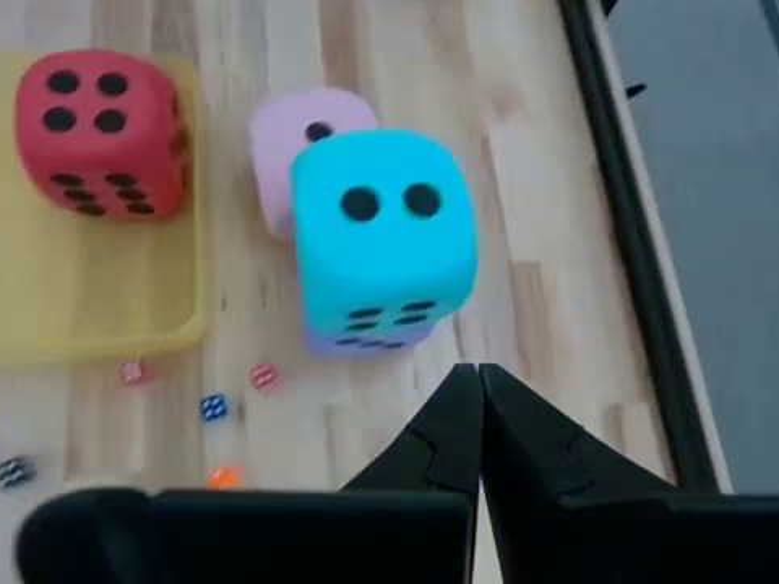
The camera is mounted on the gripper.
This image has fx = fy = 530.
Would the horizontal pixel coordinate of the centre be smaller than that of the red die at pixel (x=99, y=124)?
A. yes
B. no
B.
Suppose a detector swapped the horizontal pixel positions of the pink die at pixel (x=320, y=112) and the red die at pixel (x=99, y=124), with x growing rightward. Would the x-value it gives the red die at pixel (x=99, y=124) be too large or too small?
A. too large
B. too small
A.
If only the gripper can be moved, which way, left or right, should it go in the camera image to line up with the pink die at pixel (x=320, y=112)?
A. right
B. left
B.
